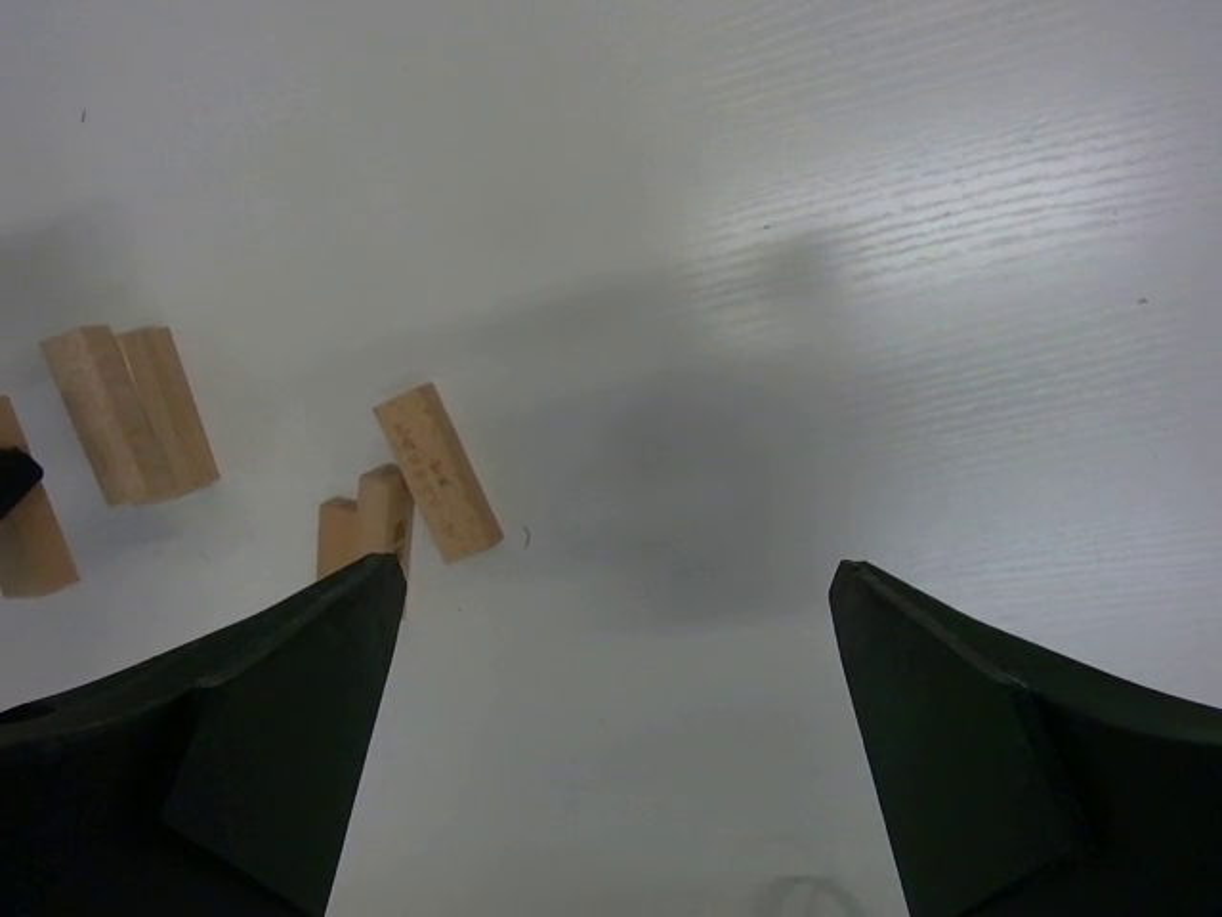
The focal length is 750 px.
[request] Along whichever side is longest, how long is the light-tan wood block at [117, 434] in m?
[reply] 0.075 m.
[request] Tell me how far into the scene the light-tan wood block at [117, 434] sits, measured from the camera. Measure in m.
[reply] 0.315 m.
